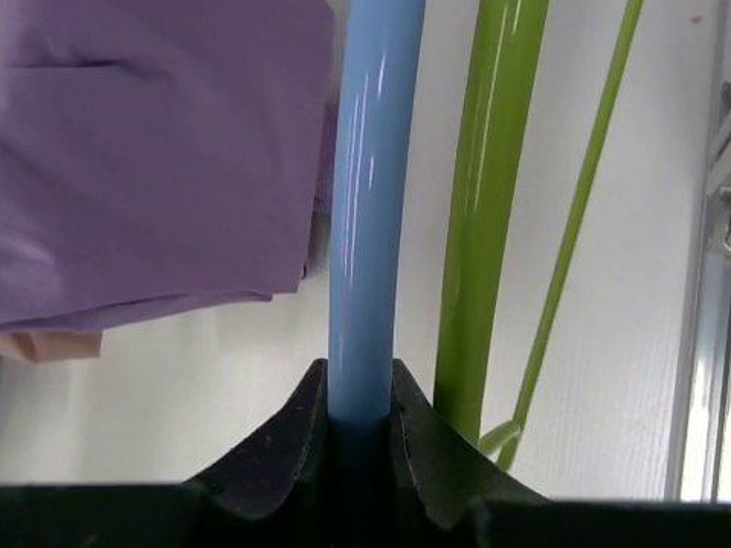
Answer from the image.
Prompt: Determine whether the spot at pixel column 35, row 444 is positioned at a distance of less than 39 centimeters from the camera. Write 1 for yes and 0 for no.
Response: 0

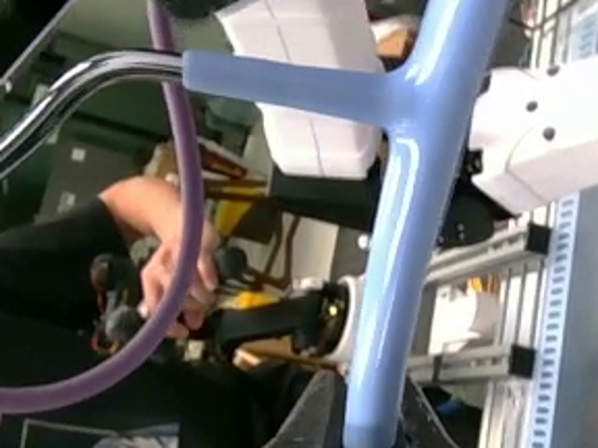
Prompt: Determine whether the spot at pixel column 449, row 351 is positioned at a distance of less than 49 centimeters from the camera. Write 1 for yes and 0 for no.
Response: 0

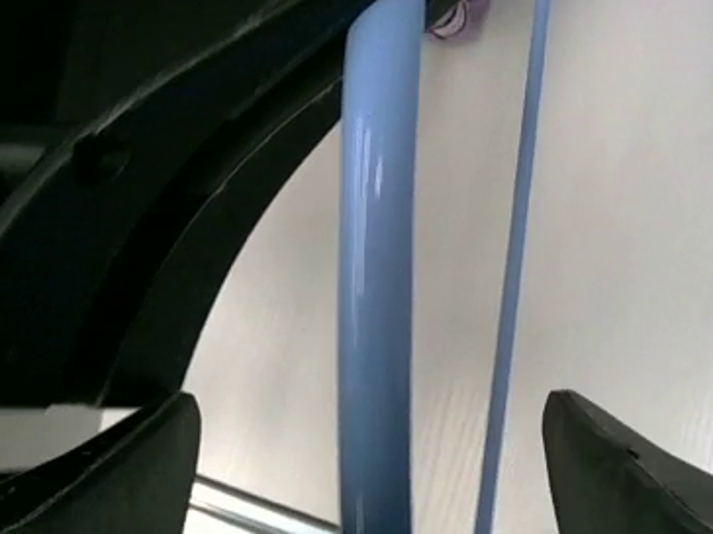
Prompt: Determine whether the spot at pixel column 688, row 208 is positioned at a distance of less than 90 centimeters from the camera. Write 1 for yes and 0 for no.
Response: 1

